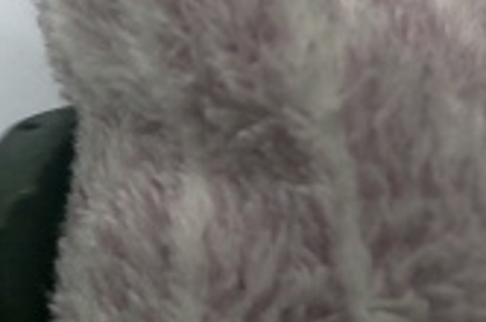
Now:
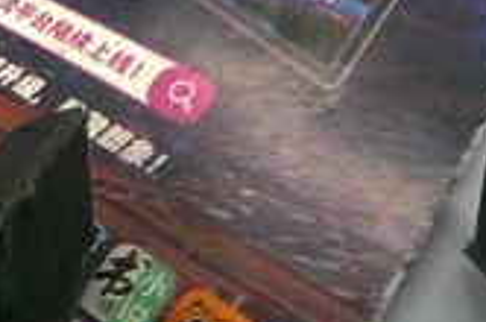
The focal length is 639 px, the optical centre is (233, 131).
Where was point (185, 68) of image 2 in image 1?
out of view
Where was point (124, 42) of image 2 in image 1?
out of view
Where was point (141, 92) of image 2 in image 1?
out of view
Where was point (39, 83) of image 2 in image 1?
out of view
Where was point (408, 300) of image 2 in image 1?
out of view
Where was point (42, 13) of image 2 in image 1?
out of view
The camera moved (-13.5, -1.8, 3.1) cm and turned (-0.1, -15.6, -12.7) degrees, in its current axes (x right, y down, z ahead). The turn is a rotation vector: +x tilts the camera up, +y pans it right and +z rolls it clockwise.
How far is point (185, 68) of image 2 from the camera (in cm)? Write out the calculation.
Same point in image 1: out of view, so can't triangulate
Depth by eye ≈ 12.3 cm
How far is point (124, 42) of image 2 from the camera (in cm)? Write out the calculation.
Same point in image 1: out of view, so can't triangulate
Depth by eye ≈ 12.8 cm
